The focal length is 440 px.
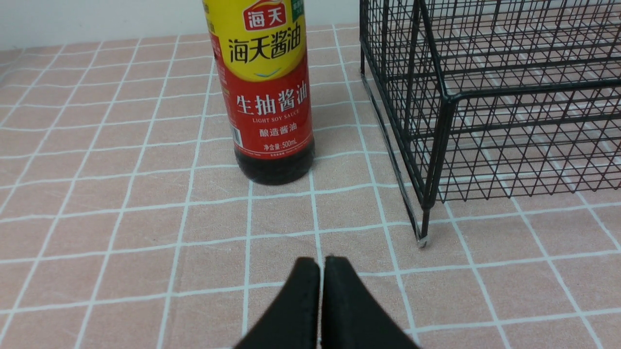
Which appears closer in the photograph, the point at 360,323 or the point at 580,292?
the point at 360,323

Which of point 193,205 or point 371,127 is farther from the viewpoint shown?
point 371,127

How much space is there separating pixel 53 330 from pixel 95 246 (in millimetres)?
63

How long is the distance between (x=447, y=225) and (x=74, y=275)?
0.827 ft

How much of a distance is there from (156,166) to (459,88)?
29.4 centimetres

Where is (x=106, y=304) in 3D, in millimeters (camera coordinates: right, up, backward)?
(-126, -76, -270)

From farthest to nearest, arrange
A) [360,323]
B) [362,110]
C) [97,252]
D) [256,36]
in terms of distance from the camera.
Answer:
[362,110], [97,252], [256,36], [360,323]

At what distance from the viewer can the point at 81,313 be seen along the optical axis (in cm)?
26.5

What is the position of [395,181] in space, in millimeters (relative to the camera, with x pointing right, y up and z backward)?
(65, -1, -342)

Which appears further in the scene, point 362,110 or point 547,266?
point 362,110

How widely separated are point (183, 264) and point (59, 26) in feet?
1.42

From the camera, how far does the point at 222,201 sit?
0.33 metres

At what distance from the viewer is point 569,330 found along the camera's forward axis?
9.71 inches

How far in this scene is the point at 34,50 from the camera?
0.56m

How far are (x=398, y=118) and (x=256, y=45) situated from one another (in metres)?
0.13

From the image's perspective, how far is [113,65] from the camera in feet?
1.68

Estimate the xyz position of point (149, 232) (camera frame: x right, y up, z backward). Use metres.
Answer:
(-0.116, -0.037, -0.312)

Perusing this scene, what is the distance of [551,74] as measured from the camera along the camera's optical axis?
0.44m

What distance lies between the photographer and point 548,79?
442 millimetres

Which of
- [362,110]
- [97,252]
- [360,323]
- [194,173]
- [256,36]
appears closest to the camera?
[360,323]

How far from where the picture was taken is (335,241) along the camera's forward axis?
0.985 ft

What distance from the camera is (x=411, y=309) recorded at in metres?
0.26

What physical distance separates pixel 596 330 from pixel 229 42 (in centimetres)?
26.9
